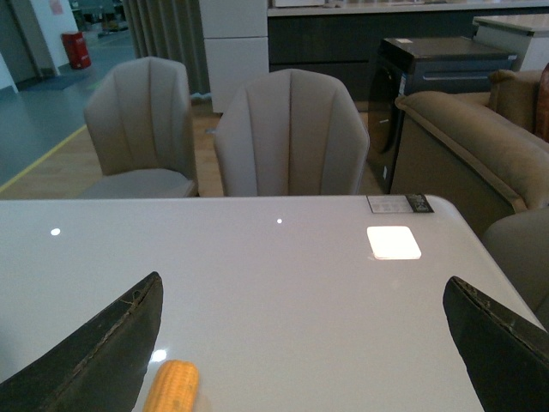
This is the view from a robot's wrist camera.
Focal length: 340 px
> Sideways and up-down adjustment to point the claw at the corn?
Left 12cm, down 29cm
> How far must the end effector move forward until its tips are level with the corn?
15cm
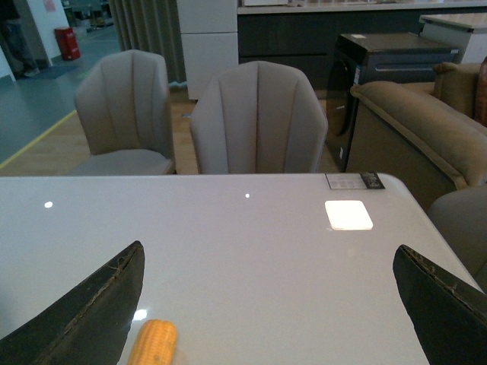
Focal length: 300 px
> Sideways and up-down adjustment to point the claw at the corn?
Left 12cm, down 29cm
> How far must the end effector move forward until its tips are level with the corn?
15cm
